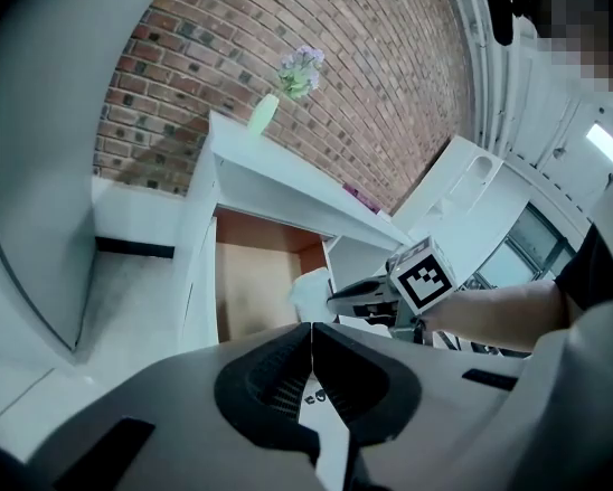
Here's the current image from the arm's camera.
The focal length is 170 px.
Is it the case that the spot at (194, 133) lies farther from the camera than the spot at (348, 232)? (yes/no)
Yes
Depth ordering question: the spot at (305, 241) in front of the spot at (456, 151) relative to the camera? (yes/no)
Yes
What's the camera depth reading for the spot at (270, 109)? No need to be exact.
About 43 centimetres
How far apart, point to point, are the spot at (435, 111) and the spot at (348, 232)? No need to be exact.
About 164 centimetres
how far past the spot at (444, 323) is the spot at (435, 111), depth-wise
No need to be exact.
About 85 centimetres
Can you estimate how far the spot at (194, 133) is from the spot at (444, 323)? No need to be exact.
About 93 centimetres
